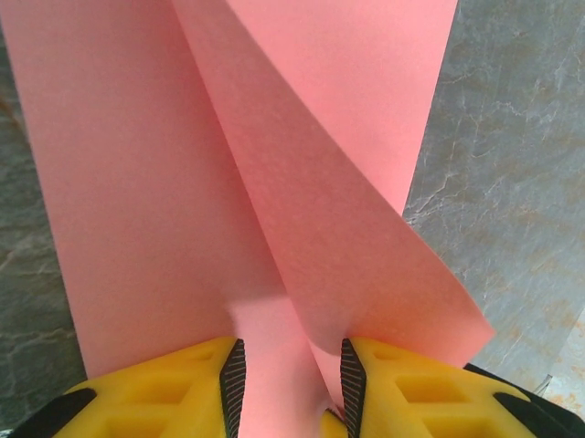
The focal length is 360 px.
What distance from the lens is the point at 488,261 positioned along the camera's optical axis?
0.196 m

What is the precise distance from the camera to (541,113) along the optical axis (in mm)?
165

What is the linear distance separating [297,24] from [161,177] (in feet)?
0.131

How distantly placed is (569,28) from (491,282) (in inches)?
5.25

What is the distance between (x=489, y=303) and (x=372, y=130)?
0.185 m

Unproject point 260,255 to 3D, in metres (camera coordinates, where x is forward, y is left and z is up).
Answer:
(0.086, 0.007, -0.008)

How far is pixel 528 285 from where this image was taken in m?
0.272

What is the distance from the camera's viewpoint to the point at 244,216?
80 mm

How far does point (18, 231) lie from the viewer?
56mm

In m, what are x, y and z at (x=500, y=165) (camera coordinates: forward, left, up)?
(0.158, -0.094, 0.024)

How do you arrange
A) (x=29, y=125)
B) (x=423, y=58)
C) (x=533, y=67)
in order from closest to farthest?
(x=29, y=125) → (x=423, y=58) → (x=533, y=67)

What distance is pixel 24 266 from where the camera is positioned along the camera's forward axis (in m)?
0.059

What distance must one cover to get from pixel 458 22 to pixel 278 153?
74 mm

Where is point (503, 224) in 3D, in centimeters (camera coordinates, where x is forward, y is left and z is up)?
(18.7, -11.3, -0.2)

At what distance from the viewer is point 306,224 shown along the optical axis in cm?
8.1

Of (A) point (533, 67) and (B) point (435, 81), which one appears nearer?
(B) point (435, 81)

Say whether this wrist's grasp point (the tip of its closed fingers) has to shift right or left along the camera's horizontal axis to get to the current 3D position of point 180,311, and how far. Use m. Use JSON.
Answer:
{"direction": "left", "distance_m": 0.025}

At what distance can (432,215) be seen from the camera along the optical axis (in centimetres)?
13.7

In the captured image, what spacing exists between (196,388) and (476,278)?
0.176m

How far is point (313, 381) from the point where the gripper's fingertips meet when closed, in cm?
3.4

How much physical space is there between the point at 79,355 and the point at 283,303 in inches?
1.91

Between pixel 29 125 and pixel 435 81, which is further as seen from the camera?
pixel 435 81

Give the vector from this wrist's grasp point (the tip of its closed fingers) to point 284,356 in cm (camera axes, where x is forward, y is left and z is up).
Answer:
(1.2, 0.2, -0.5)

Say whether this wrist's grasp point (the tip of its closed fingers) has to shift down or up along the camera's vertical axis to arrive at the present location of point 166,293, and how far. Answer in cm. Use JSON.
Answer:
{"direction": "up", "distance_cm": 1.9}

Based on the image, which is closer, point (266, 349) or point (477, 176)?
point (266, 349)

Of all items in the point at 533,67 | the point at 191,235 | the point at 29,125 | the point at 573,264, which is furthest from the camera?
the point at 573,264

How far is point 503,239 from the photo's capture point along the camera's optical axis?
197mm
